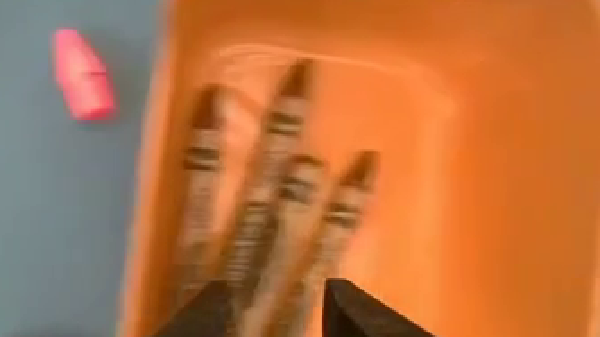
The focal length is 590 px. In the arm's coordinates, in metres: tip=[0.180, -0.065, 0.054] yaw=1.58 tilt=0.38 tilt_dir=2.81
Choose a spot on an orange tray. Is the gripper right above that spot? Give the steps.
Orange tray: pixel (550, 106)
Spot straight below the gripper: (233, 271)
Offset right in the image ≈ 0.073 m
Offset up in the image ≈ 0.044 m
Image right, in the arm's axes = (cos(yaw), sin(yaw)) = (cos(1.58), sin(1.58)) = (-0.009, 1.000)
Image up, in the arm's axes = (-sin(yaw), cos(yaw)) = (-1.000, -0.009)
Move = offset right · image right + offset up · image up = 0.073 · (-0.009, 1.000) + 0.044 · (-1.000, -0.009) = (-0.045, 0.073) m
Goal = tip + move = (0.180, -0.065) + (-0.045, 0.073) = (0.135, 0.008) m
Length of the move = √((-0.045)² + 0.073²) = 0.086 m
Lined up (within 0.02 m)? 0.086 ≥ 0.02, so no
